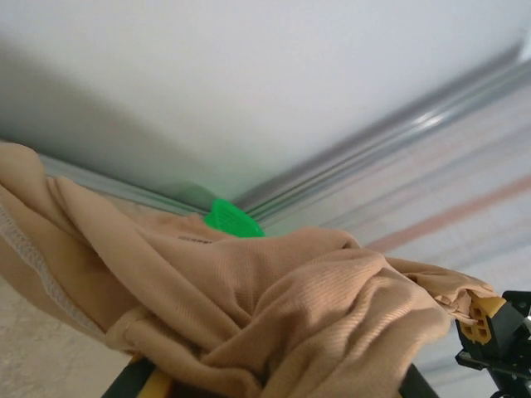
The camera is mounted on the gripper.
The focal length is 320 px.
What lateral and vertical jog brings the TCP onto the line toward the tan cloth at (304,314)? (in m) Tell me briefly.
0.008 m right and 0.020 m up in the gripper frame.
